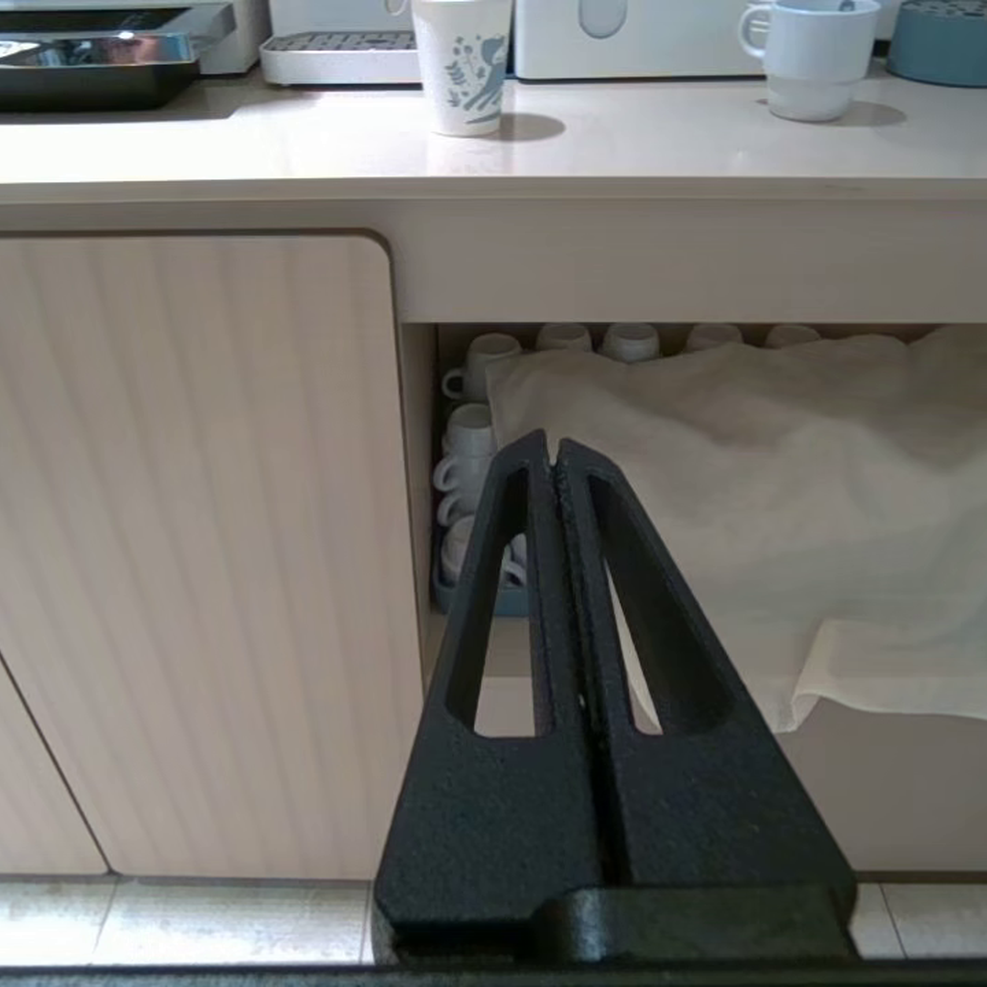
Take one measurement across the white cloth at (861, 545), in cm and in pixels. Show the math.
Actual size ≈ 38.4 cm
Opposite edges: (849, 338), (872, 711)
Apparent size = √((872 − 849)² + (711 − 338)²) = 374 px
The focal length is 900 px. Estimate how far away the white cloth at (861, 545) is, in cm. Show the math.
Distance = focal length × actual size ÷ apparent size = 900 × 38.4 ÷ 374 = 92.4 cm
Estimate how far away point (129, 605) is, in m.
0.812
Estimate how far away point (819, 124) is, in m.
0.669
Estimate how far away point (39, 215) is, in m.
0.595
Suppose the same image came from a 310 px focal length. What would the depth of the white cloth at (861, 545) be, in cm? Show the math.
Distance = focal length × actual size ÷ apparent size = 310 × 38.4 ÷ 374 = 31.8 cm
